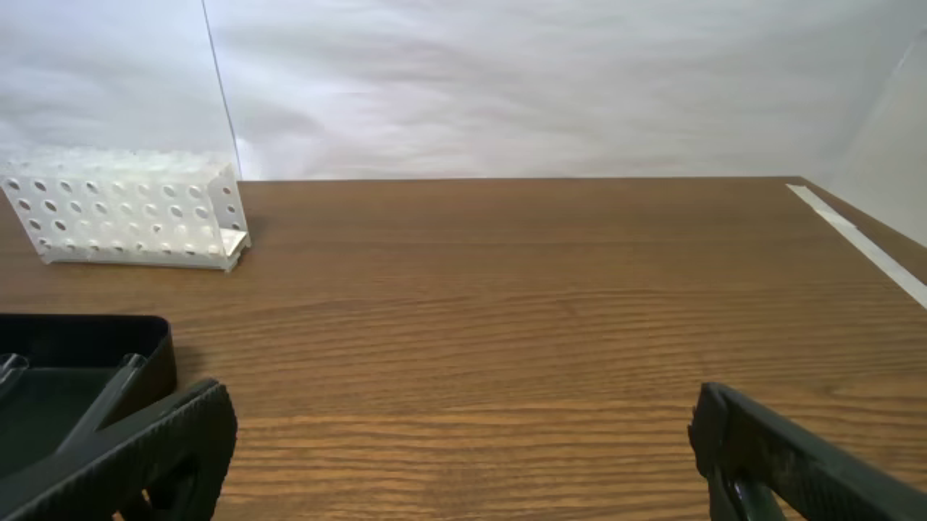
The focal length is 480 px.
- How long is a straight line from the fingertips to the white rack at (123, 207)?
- 0.436 metres
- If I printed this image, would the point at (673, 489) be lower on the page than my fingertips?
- yes
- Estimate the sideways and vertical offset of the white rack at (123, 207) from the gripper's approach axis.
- 0.300 metres left; 0.077 metres down
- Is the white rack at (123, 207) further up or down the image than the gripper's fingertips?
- up
